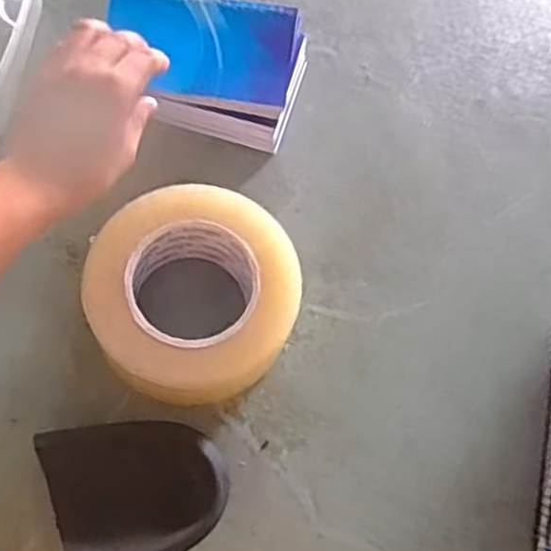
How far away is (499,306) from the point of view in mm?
495

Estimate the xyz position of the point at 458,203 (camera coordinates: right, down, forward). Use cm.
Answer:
(12.5, -4.7, 52.3)

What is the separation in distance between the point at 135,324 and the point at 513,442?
25.1cm

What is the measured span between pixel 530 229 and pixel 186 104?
253 mm

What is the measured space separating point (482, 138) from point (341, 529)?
0.976 feet

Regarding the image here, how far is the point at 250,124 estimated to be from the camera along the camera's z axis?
0.502m

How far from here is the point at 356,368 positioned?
18.51 inches

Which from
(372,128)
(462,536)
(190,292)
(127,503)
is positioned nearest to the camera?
(127,503)

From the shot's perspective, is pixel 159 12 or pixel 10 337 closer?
pixel 10 337

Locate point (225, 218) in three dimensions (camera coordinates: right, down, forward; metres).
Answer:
(-0.032, -0.034, 0.439)

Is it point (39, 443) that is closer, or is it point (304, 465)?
point (39, 443)

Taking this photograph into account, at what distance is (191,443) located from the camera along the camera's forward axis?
0.409 metres

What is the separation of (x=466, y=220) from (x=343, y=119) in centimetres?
11.4

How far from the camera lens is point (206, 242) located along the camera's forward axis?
1.494 ft

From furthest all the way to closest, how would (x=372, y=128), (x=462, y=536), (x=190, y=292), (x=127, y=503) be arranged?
(x=372, y=128), (x=190, y=292), (x=462, y=536), (x=127, y=503)

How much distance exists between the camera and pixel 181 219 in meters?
0.436

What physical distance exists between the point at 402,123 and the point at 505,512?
0.279 metres

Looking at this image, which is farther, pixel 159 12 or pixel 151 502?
pixel 159 12

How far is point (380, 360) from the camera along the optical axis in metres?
0.474

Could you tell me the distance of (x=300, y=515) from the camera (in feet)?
1.398

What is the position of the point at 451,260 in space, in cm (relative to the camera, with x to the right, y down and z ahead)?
(11.8, -0.7, 50.6)

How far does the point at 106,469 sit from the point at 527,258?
0.319 meters

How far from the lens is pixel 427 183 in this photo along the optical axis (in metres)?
0.526
